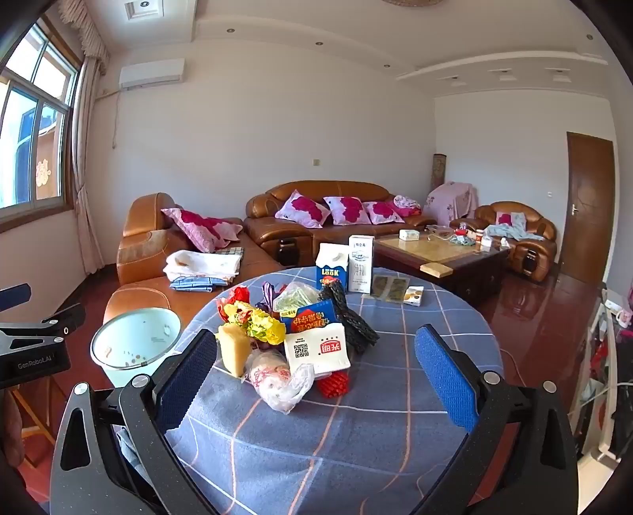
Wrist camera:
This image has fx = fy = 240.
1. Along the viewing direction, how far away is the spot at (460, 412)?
6 cm
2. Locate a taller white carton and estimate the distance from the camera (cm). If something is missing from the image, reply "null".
(361, 264), 56 cm
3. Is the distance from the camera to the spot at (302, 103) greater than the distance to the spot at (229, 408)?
Yes
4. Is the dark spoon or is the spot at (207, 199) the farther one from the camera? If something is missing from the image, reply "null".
null
